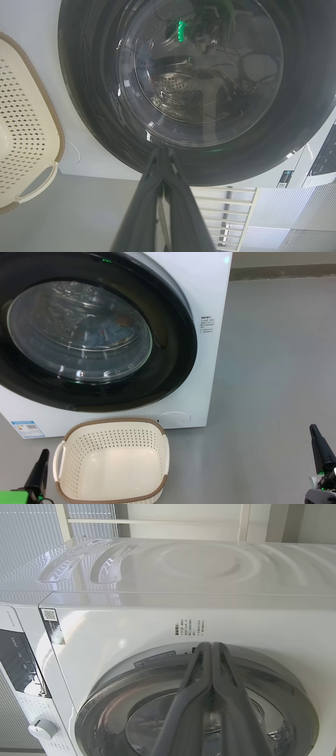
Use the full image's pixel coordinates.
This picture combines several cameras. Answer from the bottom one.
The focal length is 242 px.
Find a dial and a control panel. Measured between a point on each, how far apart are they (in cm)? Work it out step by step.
Dial: at (41, 729), depth ≈ 46.7 cm
Control panel: at (13, 656), depth ≈ 39.6 cm
Gap in the image plane ≈ 15.9 cm
Depth gap = 46.7 − 39.6 = 7.1 cm
Total distance = √(gap in the image plane² + depth gap²) = √(15.9² + 7.1²) = 17.4 cm
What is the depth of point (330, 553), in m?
0.60
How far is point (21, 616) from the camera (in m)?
0.36
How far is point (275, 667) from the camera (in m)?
0.37
